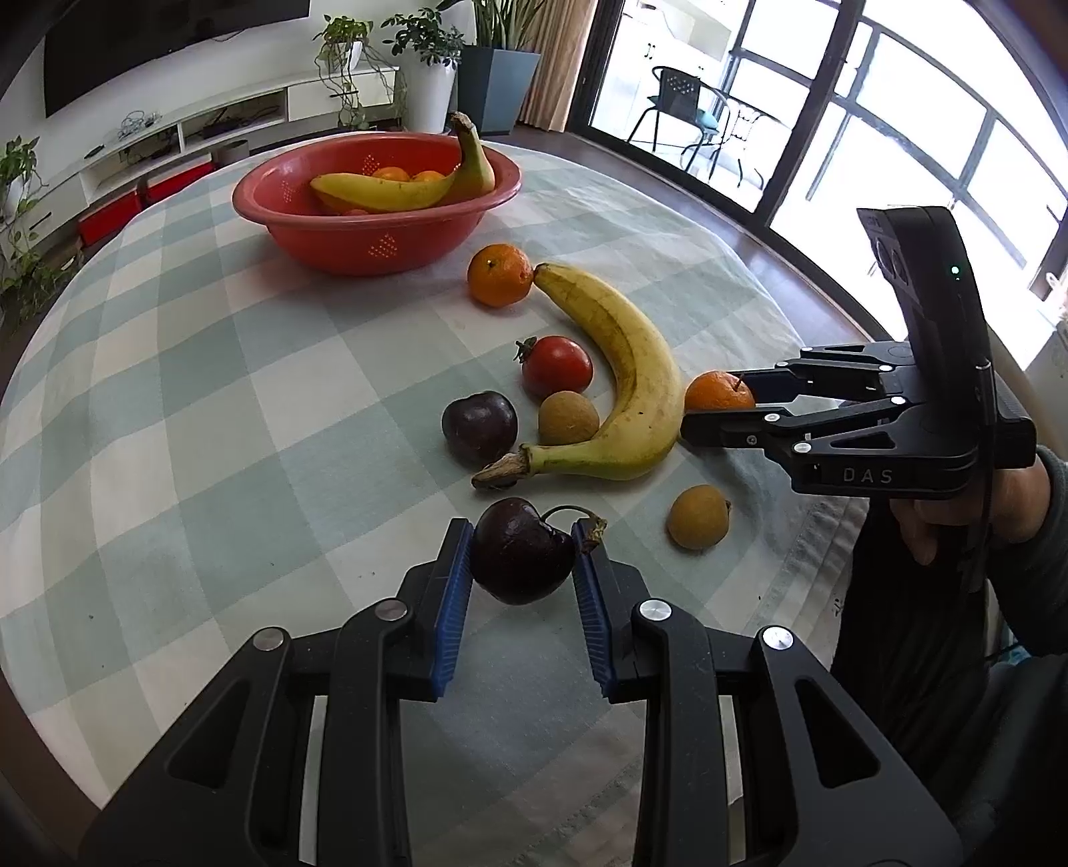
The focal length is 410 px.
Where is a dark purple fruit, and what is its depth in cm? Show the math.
Position in the image: (480, 425)
Edge pixels: (447, 443), (515, 413)
Size in the image = √((515 - 447)² + (443 - 413)²) = 74 px
Real size ≈ 3.0 cm
Distance from the camera = focal length × real size / size in the image = 410 × 3.0 / 74 = 16.6 cm
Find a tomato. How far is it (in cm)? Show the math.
Position in the image: (554, 362)
Edge pixels: (523, 370), (589, 359)
Size in the image = √((589 - 523)² + (370 - 359)²) = 67 px
Real size ≈ 3.1 cm
Distance from the camera = focal length × real size / size in the image = 410 × 3.1 / 67 = 19.0 cm
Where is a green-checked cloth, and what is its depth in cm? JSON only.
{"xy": [224, 455], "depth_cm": 14.7}
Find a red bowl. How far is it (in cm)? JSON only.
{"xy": [365, 245], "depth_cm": 19.6}
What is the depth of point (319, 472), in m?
0.155
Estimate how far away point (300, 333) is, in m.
0.196
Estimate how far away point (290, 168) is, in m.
0.234
